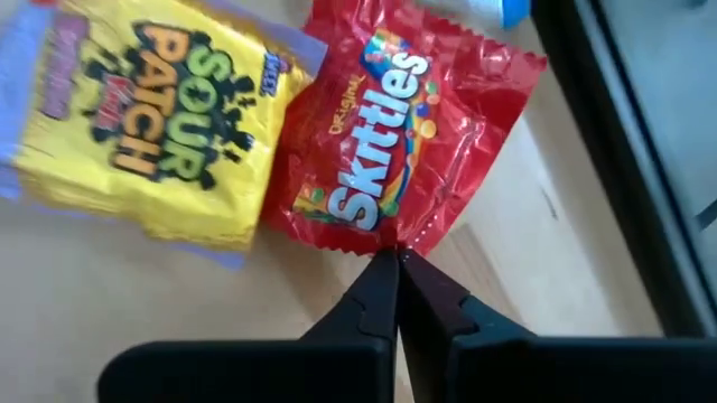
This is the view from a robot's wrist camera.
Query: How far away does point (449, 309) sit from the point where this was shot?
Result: Its depth is about 6.8 cm.
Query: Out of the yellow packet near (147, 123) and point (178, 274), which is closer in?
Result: The yellow packet near (147, 123) is nearer.
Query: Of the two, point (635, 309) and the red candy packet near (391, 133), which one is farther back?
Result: It would be point (635, 309).
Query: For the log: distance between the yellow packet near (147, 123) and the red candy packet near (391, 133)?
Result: roughly 6.5 cm
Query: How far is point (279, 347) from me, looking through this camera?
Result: I'd estimate 3.5 cm.
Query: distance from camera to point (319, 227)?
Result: The depth is 10.9 cm.
